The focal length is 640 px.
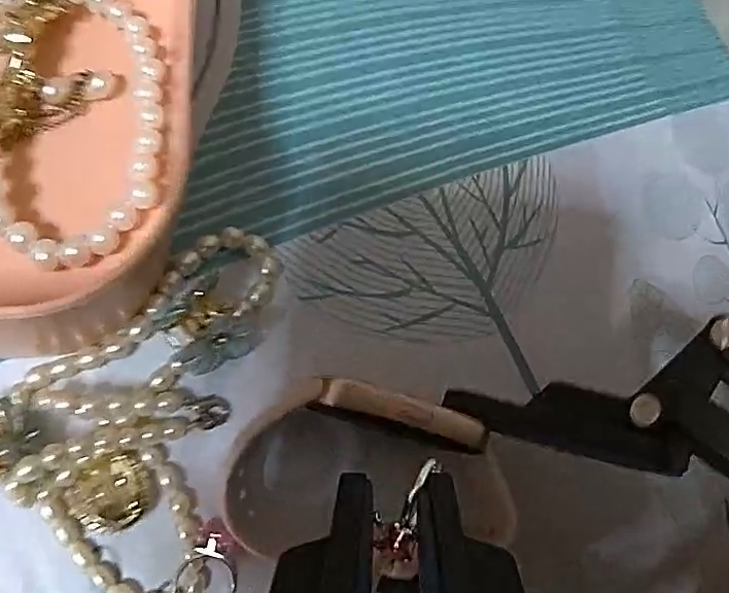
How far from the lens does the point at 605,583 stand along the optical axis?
174mm

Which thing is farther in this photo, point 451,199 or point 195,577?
point 451,199

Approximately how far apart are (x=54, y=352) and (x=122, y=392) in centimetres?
1.9

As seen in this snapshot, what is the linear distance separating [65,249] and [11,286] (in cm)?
1.6

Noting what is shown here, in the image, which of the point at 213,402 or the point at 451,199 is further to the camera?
the point at 451,199

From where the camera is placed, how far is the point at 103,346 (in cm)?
14.1

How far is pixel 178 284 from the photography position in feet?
0.495

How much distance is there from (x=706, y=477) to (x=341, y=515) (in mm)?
162

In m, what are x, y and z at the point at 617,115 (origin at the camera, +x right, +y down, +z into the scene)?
(0.097, -0.071, 0.226)

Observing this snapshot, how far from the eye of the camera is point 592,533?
0.578 ft

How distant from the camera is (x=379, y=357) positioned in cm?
16.7

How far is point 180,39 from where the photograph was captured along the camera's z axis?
0.121m

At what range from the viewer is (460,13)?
210 mm

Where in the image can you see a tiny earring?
[403,533]

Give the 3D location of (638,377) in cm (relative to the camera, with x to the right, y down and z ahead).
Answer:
(9.2, 2.6, 19.7)

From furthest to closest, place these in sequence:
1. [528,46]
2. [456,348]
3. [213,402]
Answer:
[528,46]
[456,348]
[213,402]

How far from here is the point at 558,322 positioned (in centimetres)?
19.0

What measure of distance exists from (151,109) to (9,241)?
0.050 meters
